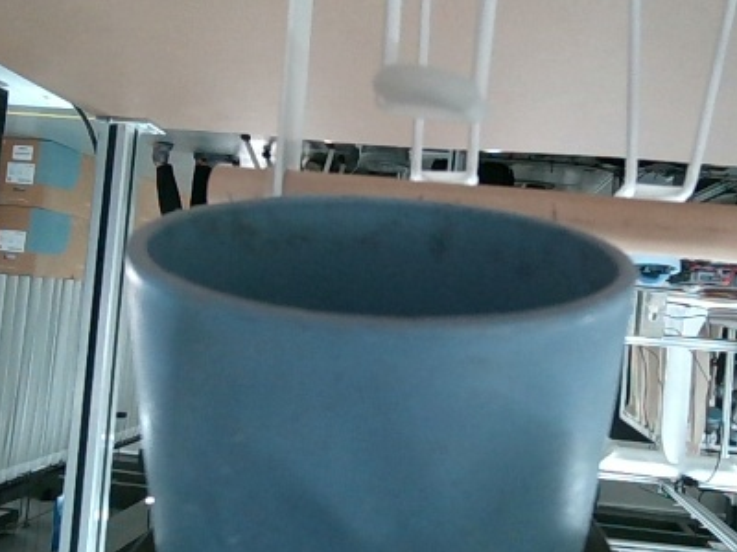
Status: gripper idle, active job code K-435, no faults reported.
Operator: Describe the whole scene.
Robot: A large blue-grey cup fills the middle of the view, with its open rim facing up. White wire hooks or prongs hang in front of a tan panel above it. Behind are a metal post, cardboard boxes and cluttered equipment, and the background appears to be upside down.
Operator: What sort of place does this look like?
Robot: It looks like an indoor workshop or lab area with metal framing and equipment.
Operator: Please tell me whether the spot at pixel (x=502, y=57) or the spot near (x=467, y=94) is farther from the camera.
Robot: spot at pixel (x=502, y=57)
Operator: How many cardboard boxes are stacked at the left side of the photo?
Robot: Two
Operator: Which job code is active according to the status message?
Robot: K-435
